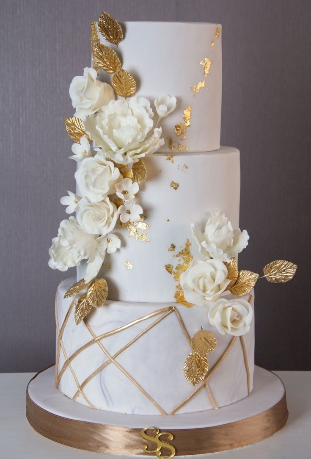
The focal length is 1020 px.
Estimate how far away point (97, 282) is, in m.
1.277
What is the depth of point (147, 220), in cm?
125.8
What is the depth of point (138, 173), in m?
1.243
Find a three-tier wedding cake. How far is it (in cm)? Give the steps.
Position in the image: (156, 250)
Opposite edges: (143, 22), (169, 456)
Size in the image = √((169 − 143)² + (456 − 22)²) = 435 px
True size ≈ 53.8 cm
Depth = focal length × true size ÷ size in the image = 1020 × 53.8 ÷ 435 = 126.2 cm
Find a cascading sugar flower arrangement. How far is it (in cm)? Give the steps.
Position in the image: (103, 164)
Opposite edges: (78, 322), (115, 20)
Size in the image = √((115 − 78)² + (322 − 20)²) = 304 px
True size ≈ 37.4 cm
Depth = focal length × true size ÷ size in the image = 1020 × 37.4 ÷ 304 = 125.5 cm
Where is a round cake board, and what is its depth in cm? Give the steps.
Position in the image: (158, 427)
Opposite edges: (30, 421), (287, 419)
Size in the image = √((287 − 30)² + (421 − 419)²) = 257 px
True size ≈ 31.7 cm
Depth = focal length × true size ÷ size in the image = 1020 × 31.7 ÷ 257 = 125.8 cm
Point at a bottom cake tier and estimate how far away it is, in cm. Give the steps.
Position in the image: (146, 358)
Opposite edges: (56, 346), (253, 372)
Size in the image = √((253 − 56)² + (372 − 346)²) = 199 px
True size ≈ 24.7 cm
Depth = focal length × true size ÷ size in the image = 1020 × 24.7 ÷ 199 = 126.6 cm
